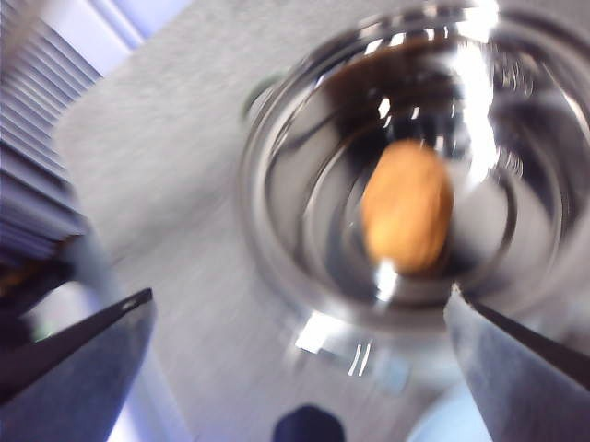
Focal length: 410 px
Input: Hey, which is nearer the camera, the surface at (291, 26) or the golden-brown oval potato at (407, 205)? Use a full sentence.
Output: Measured from the camera, the closer of the surface at (291, 26) and the golden-brown oval potato at (407, 205) is the golden-brown oval potato at (407, 205).
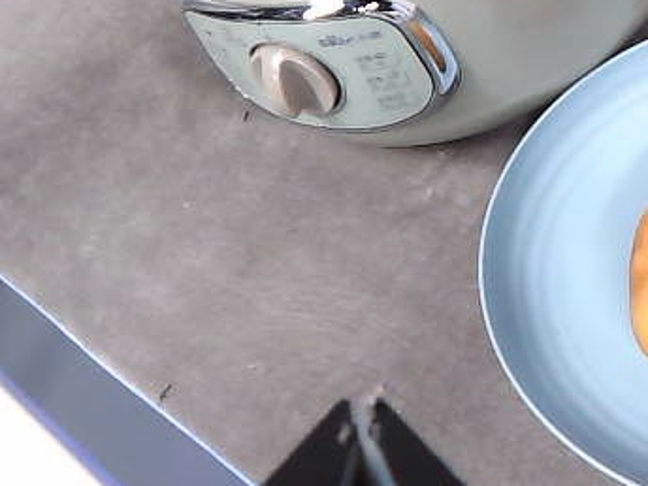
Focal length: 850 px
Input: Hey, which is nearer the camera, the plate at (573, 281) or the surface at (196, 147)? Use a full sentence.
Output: Measured from the camera, the closer of the plate at (573, 281) and the surface at (196, 147) is the plate at (573, 281).
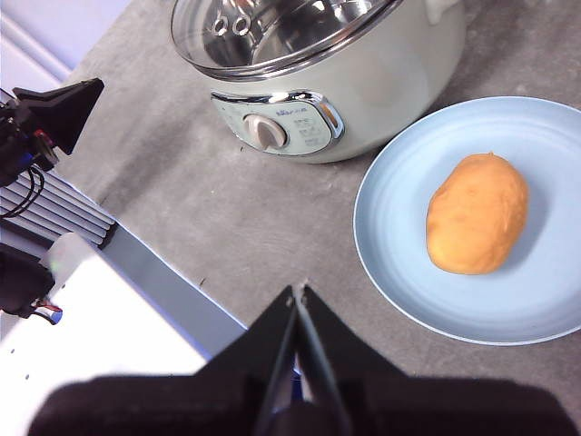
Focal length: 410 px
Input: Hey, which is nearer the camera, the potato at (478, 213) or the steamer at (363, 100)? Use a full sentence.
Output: Measured from the camera, the closer of the potato at (478, 213) and the steamer at (363, 100) is the potato.
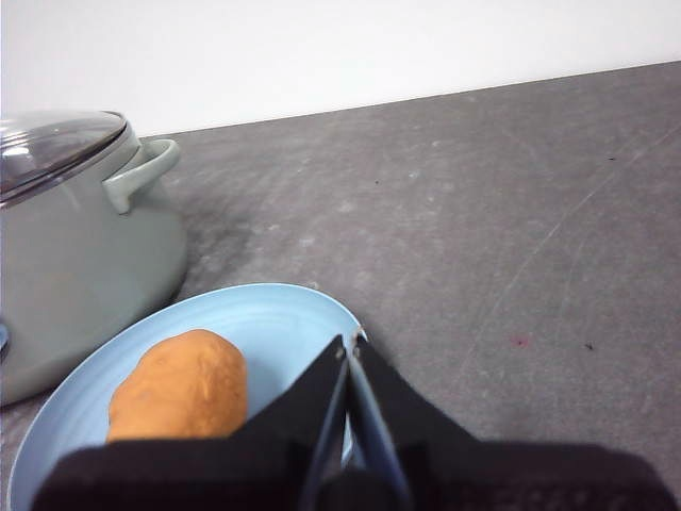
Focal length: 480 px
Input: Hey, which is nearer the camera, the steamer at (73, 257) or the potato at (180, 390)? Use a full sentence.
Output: Measured from the camera, the closer of the steamer at (73, 257) and the potato at (180, 390) is the potato.
